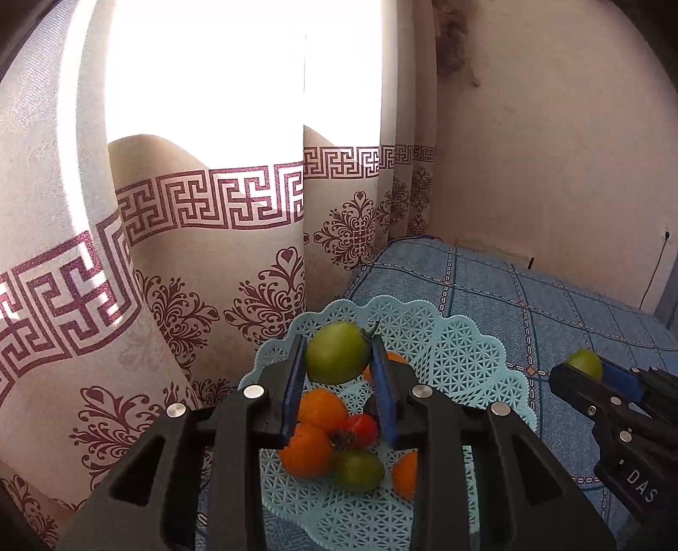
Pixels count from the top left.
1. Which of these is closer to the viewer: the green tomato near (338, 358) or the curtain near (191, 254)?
the green tomato
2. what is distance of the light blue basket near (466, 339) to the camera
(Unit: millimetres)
roughly 215 mm
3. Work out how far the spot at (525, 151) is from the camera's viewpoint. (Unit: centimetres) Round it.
roughly 83 cm
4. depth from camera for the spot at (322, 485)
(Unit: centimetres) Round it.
roughly 14 cm
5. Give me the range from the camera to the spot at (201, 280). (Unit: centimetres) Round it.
roughly 23 cm
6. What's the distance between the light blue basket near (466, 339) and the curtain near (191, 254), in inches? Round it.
roughly 10 in
